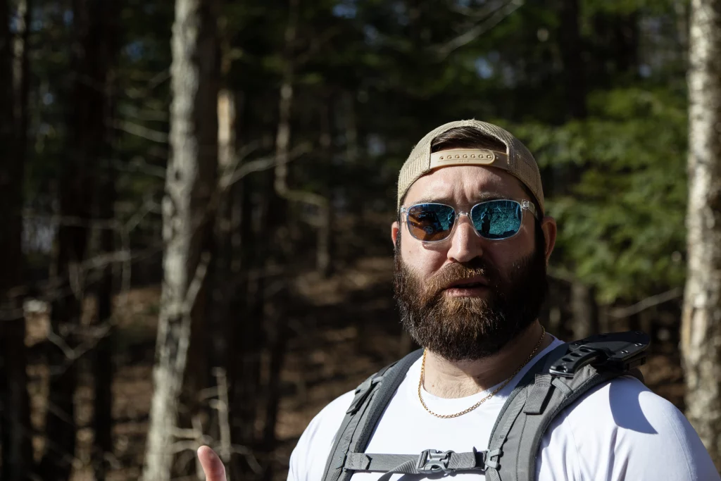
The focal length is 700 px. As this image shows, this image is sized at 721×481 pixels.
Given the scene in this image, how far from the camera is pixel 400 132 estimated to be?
47.5 feet

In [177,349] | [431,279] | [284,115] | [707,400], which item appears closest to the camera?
[431,279]

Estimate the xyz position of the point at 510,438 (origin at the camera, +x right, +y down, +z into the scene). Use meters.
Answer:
(0.37, 0.48, 1.70)

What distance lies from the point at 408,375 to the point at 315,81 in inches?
343

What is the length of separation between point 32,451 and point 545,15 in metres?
9.84

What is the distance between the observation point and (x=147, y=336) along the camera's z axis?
69.5 feet

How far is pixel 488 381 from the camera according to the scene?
2023 mm

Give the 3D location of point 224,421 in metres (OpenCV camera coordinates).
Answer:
(-1.19, 1.58, 6.10)

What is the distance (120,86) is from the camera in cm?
1034

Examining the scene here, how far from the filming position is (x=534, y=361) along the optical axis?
6.64ft

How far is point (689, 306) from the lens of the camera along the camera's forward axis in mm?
4410

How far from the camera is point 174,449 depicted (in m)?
5.84

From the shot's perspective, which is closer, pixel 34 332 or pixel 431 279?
pixel 431 279

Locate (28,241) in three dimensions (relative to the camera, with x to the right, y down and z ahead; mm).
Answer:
(-6671, 14, 14008)

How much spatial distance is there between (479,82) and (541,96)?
1127 millimetres

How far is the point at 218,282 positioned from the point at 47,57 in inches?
225

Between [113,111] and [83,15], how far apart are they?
4.83ft

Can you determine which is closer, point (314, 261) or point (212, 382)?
point (212, 382)

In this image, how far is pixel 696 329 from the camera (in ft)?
14.2

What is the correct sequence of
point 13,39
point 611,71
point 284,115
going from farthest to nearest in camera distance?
point 611,71
point 284,115
point 13,39

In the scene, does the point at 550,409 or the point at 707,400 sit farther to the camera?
the point at 707,400

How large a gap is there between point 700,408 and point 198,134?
4.28 m

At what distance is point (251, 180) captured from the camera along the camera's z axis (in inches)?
489
